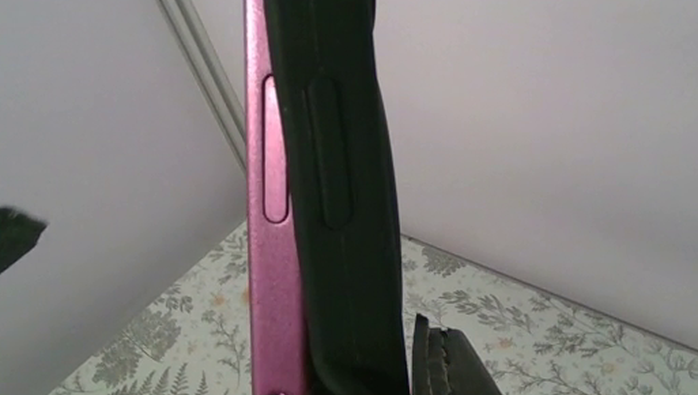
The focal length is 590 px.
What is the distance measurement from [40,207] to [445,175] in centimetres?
46.3

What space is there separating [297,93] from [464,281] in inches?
23.66

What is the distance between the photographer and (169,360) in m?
0.685

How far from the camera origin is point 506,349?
0.565 metres

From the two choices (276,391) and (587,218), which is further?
(587,218)

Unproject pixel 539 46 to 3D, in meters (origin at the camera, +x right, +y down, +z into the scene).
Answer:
(0.140, -0.110, 0.413)

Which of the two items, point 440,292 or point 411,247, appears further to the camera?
point 411,247

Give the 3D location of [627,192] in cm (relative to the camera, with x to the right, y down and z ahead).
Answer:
(22.1, -0.4, 44.7)

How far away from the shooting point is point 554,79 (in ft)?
1.388

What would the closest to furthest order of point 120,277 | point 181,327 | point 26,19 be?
point 26,19 → point 181,327 → point 120,277

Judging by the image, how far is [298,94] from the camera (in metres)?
0.065

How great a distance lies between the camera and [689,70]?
0.347 metres

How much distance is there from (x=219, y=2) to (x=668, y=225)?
0.527 m

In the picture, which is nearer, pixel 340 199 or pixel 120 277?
pixel 340 199

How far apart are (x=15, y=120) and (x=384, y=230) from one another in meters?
0.686

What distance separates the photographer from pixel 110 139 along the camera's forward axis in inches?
28.60

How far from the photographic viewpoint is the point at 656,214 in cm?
44.1

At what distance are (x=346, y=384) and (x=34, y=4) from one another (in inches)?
26.87

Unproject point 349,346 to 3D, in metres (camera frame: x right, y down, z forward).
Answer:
(0.000, 0.018, 0.073)

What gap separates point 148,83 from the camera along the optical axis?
73.7cm

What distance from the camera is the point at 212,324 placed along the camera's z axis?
0.706 metres

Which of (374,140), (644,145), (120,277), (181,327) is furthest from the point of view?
(120,277)

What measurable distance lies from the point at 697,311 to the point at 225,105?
610 mm
